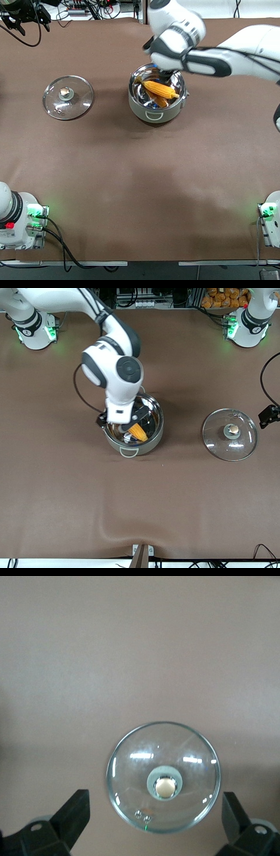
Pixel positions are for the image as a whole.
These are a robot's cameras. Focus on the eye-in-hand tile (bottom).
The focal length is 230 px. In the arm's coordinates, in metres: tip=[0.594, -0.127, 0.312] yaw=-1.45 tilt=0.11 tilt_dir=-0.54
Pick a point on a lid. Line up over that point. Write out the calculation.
Lid: pixel (162, 745)
Going straight down, the gripper lands at: (155, 748)
Gap right in the image ≈ 0.014 m
Gap up in the image ≈ 0.005 m
Image right, in the arm's axes = (cos(yaw), sin(yaw)) = (cos(-1.45), sin(-1.45)) = (0.121, -0.993)
Image up, in the arm's axes = (-sin(yaw), cos(yaw)) = (0.993, 0.121)
Move = gap right * image right + gap up * image up = 0.014 * (0.121, -0.993) + 0.005 * (0.993, 0.121) = (0.007, -0.013) m
New position = tip + move = (0.594, -0.127) + (0.007, -0.013) = (0.601, -0.140) m
Length of the move = sqrt(0.007^2 + (-0.013)^2) = 0.015 m
Lined up before the move (within 0.02 m)? 0.015 < 0.02, so yes
